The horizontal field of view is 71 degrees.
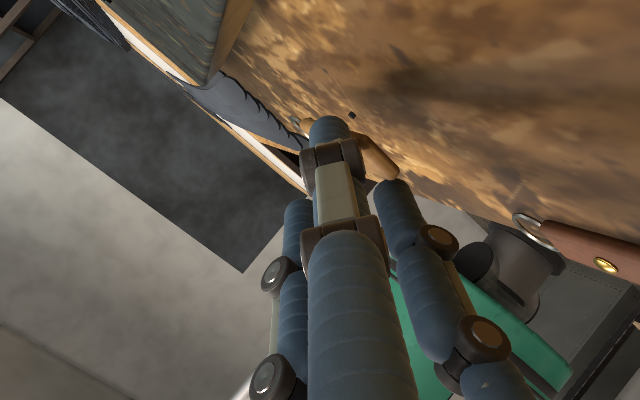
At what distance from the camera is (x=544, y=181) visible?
16.9 centimetres

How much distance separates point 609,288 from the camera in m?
2.582

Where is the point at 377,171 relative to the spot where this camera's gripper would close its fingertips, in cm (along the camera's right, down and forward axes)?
(1.3, -1.1, 0.4)

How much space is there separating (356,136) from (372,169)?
18 mm

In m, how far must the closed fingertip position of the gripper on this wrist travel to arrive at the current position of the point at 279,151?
1.120

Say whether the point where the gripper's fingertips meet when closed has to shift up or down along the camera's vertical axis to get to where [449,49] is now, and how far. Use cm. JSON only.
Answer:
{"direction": "up", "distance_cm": 4.5}

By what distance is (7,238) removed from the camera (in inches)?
114.47

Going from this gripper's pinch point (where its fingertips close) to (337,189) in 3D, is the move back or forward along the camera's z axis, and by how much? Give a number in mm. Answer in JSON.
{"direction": "back", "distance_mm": 59}

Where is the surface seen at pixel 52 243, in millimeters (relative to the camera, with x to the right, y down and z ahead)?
(-1765, 287, 2982)

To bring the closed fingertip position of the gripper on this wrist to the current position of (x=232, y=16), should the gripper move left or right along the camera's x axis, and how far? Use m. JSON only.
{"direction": "left", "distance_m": 0.044}

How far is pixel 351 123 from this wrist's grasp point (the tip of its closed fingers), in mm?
141

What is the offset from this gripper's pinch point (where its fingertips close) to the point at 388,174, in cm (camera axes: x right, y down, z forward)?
(1.8, -0.9, 0.2)

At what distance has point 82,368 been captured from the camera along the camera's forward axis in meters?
3.167

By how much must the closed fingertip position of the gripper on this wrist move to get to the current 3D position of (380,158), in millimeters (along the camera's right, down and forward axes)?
(14, -15, -2)

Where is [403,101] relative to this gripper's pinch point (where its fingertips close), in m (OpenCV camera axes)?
(0.028, -0.043, 0.026)

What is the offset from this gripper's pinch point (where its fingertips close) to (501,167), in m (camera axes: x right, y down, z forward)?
(0.066, -0.013, 0.011)

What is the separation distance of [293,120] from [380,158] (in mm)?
88

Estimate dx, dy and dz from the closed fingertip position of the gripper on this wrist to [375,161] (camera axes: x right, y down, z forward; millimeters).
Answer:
(12, -14, -2)

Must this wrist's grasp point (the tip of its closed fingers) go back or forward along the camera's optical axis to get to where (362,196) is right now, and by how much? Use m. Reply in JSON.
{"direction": "back", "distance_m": 0.052}
